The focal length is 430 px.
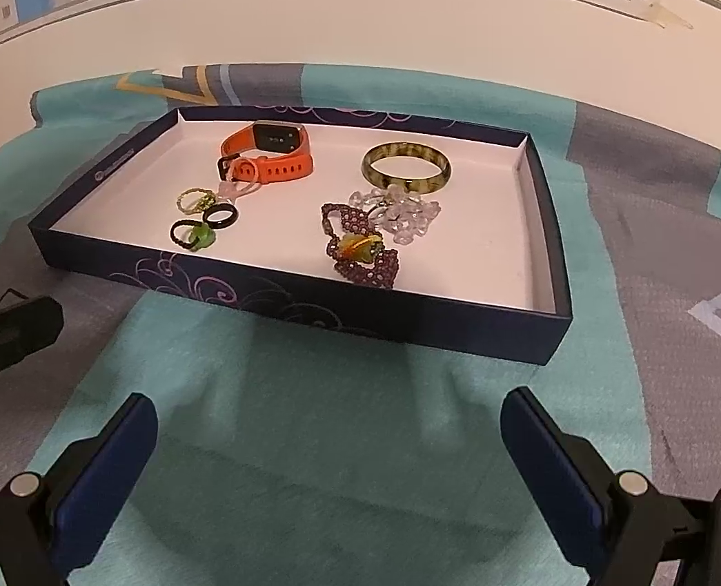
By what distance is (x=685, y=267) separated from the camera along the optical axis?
0.221 m

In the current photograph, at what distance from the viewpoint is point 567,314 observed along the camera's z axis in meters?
0.157

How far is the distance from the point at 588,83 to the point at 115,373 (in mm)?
414

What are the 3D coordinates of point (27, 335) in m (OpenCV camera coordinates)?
(-0.107, 0.015, 0.105)

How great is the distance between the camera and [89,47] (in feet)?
1.279

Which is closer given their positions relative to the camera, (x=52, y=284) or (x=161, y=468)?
(x=161, y=468)

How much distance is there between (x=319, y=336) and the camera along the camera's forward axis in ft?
0.612

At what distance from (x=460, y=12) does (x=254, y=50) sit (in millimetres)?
205

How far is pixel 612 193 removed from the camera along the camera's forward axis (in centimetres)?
27.1

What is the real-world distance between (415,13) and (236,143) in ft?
0.643

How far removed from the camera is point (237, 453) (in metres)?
0.146

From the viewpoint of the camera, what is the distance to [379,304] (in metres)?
0.169

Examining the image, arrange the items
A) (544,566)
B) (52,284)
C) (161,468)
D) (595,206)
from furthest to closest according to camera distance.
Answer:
(595,206), (52,284), (161,468), (544,566)

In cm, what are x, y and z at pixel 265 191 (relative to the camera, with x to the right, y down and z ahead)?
(-6.2, -6.7, 26.9)

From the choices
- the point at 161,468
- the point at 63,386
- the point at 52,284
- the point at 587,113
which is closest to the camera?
the point at 161,468

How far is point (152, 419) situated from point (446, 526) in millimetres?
101

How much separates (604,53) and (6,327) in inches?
17.23

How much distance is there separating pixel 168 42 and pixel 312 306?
0.393 m

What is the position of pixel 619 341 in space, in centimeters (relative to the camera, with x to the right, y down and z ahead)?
(13.1, 2.5, 18.3)

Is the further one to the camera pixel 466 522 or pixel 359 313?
pixel 359 313

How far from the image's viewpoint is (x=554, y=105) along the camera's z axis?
12.54 inches

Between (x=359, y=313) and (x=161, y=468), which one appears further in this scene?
(x=359, y=313)

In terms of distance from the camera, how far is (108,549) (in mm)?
111
